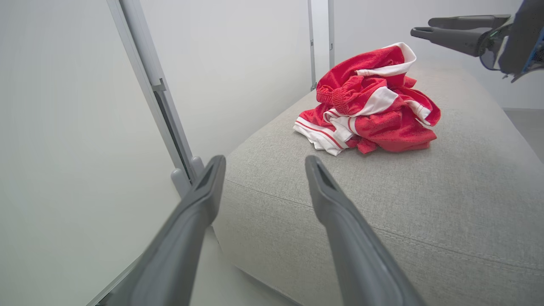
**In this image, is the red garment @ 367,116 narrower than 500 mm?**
yes

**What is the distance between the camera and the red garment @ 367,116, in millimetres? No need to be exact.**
313

